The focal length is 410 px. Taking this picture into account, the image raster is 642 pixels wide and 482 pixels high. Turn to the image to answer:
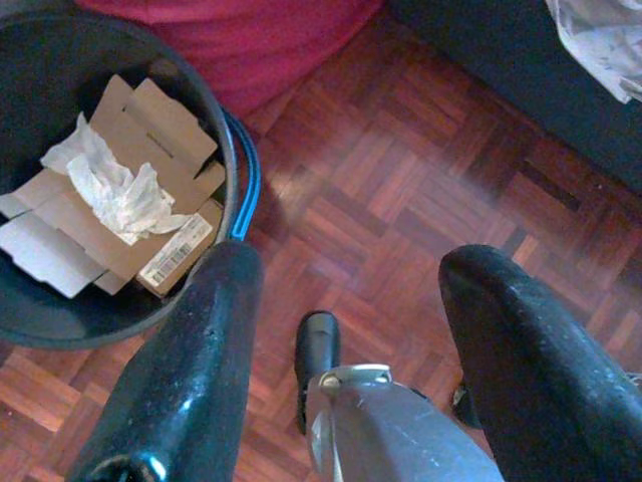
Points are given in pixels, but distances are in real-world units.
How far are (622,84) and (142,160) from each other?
547 mm

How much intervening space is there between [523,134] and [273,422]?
0.606 meters

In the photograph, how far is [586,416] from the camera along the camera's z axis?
55mm

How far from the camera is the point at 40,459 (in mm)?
602

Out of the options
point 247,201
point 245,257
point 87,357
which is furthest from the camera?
point 87,357

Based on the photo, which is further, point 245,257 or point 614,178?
point 614,178

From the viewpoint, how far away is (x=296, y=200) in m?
0.634

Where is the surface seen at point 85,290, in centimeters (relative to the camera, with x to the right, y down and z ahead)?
(-26.3, 5.5, 44.9)

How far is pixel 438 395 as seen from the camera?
63.9 centimetres

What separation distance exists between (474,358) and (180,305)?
61 mm

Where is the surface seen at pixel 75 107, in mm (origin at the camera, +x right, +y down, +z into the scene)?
(-275, -149, 450)

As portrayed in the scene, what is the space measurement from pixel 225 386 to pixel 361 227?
1.920ft

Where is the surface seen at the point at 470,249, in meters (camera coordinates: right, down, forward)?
(0.035, 0.002, 0.095)

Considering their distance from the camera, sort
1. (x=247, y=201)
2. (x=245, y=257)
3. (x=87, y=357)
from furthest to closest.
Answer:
1. (x=87, y=357)
2. (x=247, y=201)
3. (x=245, y=257)

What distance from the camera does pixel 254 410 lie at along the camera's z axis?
625mm

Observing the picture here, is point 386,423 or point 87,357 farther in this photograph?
point 87,357

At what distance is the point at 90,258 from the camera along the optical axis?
45.3cm

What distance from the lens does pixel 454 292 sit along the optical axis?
95 mm

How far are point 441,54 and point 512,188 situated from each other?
242 millimetres

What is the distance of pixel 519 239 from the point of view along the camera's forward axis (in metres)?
0.658

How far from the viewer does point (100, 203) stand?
0.456 meters

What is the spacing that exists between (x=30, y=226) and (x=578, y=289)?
0.773 m

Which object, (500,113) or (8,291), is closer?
(8,291)
